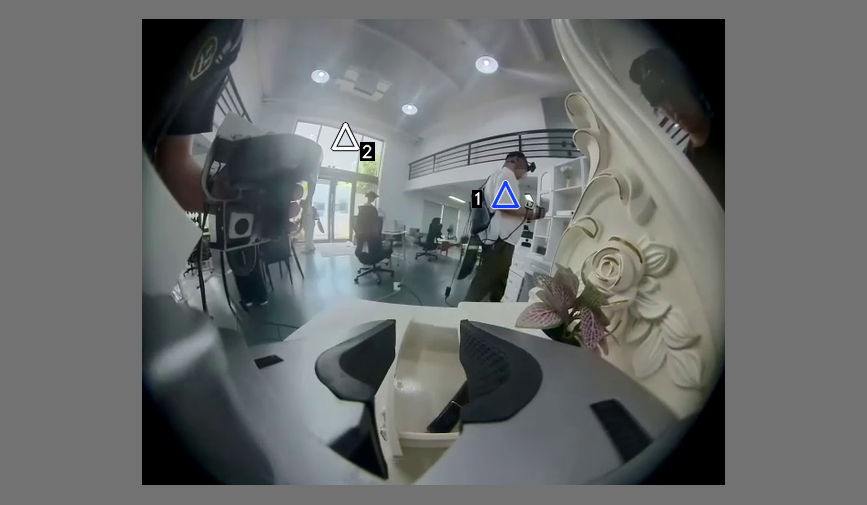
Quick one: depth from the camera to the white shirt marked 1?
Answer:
That's 95 centimetres.
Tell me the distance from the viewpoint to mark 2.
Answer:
It's about 352 centimetres away.
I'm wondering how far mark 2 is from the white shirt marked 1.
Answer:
It comes to 574 centimetres.
